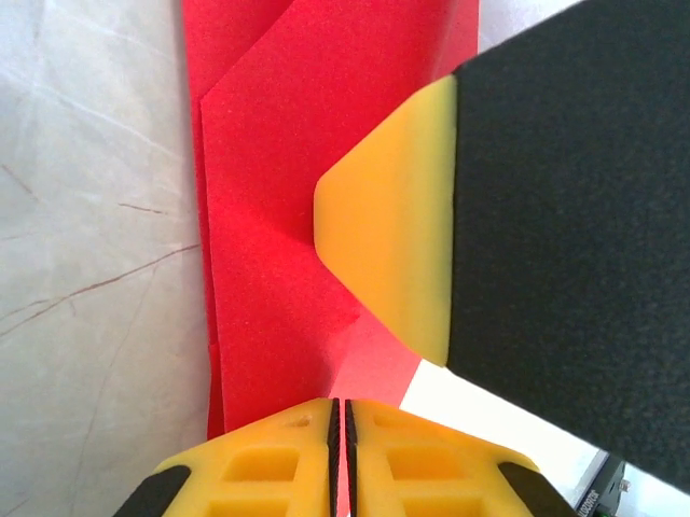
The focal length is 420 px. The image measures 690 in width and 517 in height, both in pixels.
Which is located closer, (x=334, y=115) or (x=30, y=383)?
(x=30, y=383)

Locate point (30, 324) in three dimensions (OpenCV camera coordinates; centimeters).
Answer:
(-4.6, 1.0, 6.2)

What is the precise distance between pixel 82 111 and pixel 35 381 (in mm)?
42

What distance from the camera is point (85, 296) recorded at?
0.07 meters

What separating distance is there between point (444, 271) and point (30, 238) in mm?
59

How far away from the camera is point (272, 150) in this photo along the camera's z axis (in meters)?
0.08

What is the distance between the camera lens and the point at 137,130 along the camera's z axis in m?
0.07

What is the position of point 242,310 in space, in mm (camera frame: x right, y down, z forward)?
(-19, 10, 85)

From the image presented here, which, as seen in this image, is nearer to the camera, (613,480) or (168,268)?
(168,268)

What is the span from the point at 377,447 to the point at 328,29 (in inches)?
3.20

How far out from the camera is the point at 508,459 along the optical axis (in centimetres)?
6.3

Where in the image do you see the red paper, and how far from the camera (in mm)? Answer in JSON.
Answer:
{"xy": [271, 162], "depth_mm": 83}

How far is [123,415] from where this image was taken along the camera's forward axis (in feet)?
0.24

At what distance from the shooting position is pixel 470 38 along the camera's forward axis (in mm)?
124

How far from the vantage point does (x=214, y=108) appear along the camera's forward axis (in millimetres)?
74

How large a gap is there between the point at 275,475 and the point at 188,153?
0.187 feet

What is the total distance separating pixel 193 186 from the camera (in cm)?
7.6

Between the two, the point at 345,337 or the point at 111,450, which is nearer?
the point at 111,450
